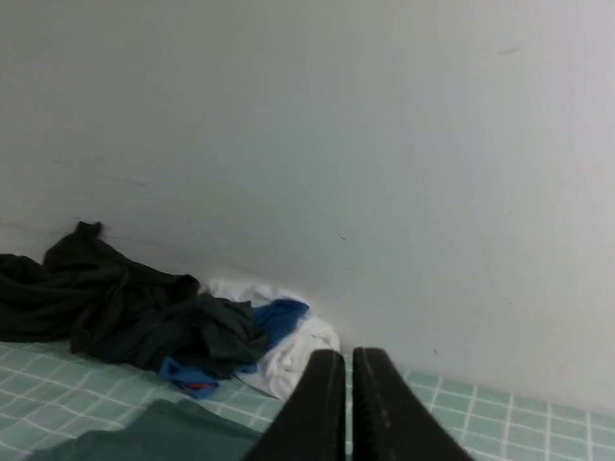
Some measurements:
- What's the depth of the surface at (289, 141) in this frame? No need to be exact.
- 32 in
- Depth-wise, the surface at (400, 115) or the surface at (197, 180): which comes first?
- The surface at (400, 115)
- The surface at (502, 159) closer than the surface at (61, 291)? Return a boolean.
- True
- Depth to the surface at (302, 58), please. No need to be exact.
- 30 in
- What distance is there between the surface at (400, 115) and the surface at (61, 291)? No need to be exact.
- 21 in
